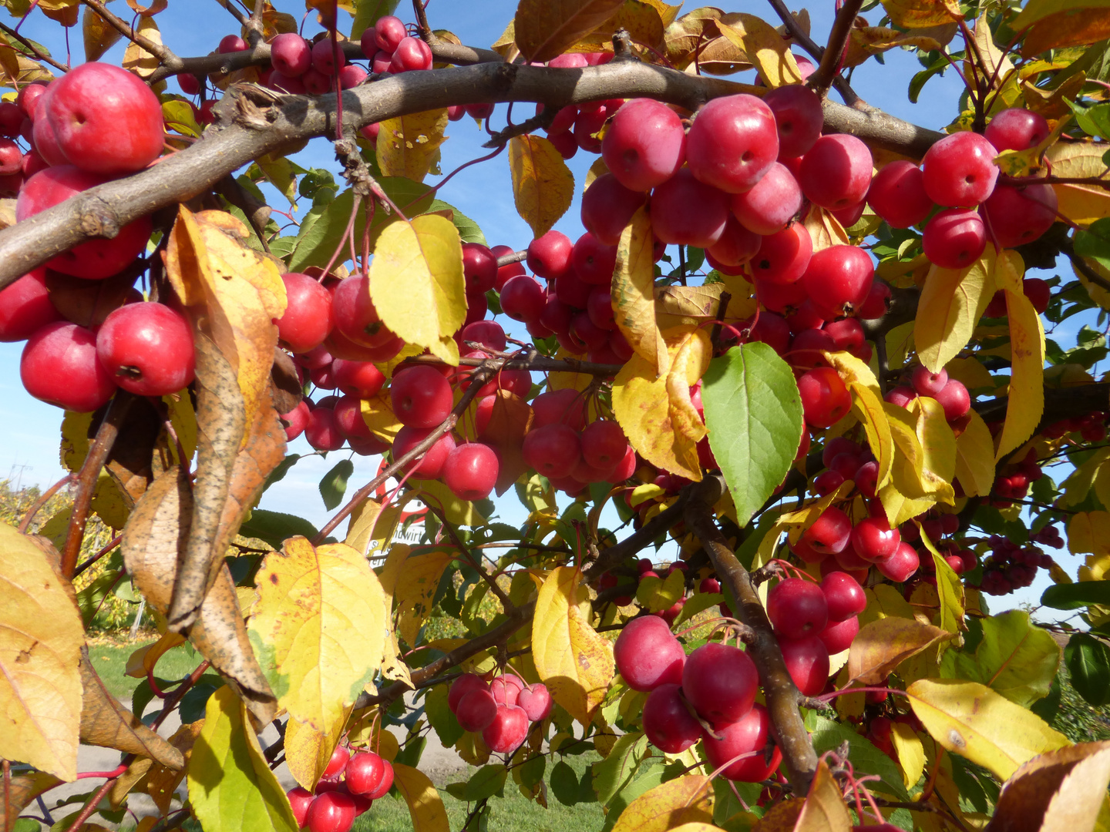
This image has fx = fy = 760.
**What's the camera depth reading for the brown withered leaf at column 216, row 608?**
160 millimeters

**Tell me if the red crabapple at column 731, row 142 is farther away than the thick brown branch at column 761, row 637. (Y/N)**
N

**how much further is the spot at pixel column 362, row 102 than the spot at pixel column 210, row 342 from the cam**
43 millimeters

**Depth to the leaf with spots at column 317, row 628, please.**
207 millimeters

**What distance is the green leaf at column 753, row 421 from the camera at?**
225 millimeters

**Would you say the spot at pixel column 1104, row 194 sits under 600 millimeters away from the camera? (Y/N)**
Y

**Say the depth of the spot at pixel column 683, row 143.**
220 millimeters

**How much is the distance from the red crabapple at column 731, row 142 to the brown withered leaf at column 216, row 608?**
168 millimeters

